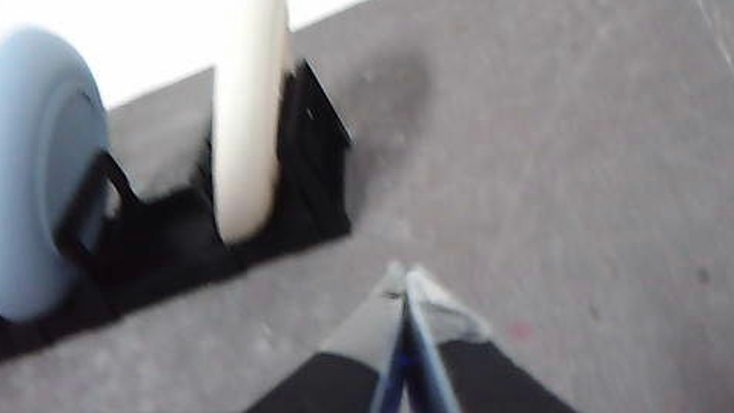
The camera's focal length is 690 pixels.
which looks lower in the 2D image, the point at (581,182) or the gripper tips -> the gripper tips
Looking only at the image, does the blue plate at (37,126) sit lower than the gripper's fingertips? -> no
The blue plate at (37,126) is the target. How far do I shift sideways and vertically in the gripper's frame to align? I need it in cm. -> left by 22.3 cm / down by 6.4 cm
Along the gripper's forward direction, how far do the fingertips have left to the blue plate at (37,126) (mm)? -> 285 mm
